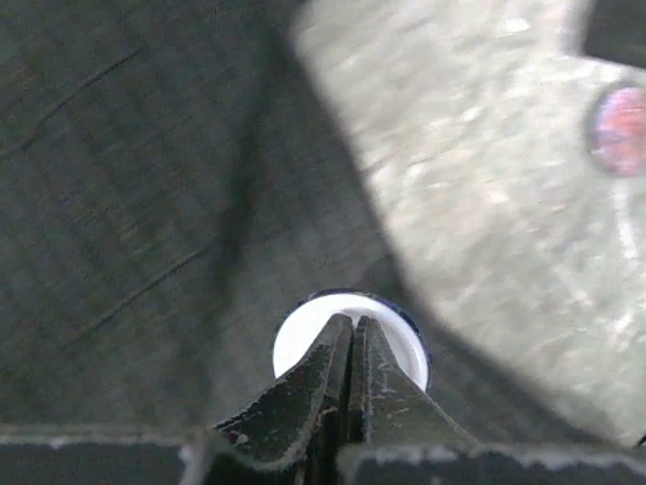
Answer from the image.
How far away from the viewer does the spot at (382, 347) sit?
11.7 cm.
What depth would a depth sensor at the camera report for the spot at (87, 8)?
23.0 cm.
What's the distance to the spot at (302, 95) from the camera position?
25.0 cm.
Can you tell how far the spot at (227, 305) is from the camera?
24.9 cm.
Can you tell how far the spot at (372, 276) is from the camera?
26.0 cm.
